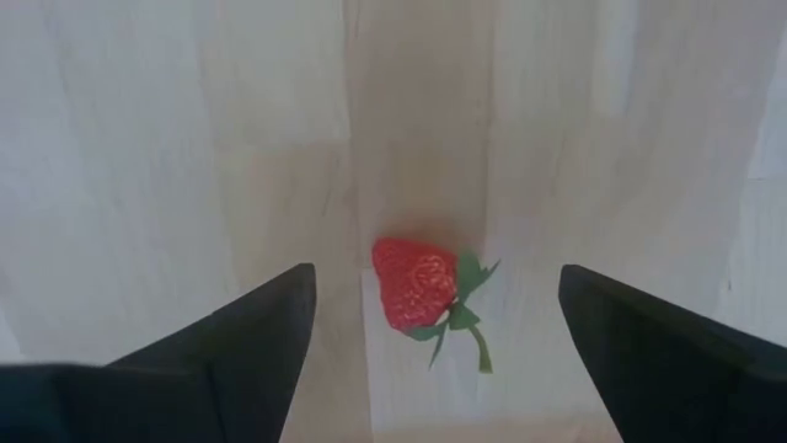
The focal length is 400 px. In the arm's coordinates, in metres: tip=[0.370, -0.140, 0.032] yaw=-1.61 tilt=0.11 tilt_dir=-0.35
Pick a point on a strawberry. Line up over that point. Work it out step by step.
Strawberry: at (418, 286)
Where the gripper would land: (425, 272)
Offset right in the picture: about -0.003 m
Offset up in the picture: about -0.004 m
Picture right, in the arm's axes = (cos(yaw), sin(yaw)) = (cos(-1.61), sin(-1.61)) = (-0.039, -0.999)
Picture up, in the arm's axes = (-sin(yaw), cos(yaw)) = (0.999, -0.039)
Move = offset right * picture right + offset up * picture up = -0.003 * (-0.039, -0.999) + (-0.004) * (0.999, -0.039) = (-0.004, 0.003) m
Target = tip + move = (0.370, -0.140) + (-0.004, 0.003) = (0.366, -0.137) m
Length of the move = sqrt((-0.004)^2 + 0.003^2) = 0.005 m
Lined up before the move (within 0.02 m)? 0.005 < 0.02, so yes
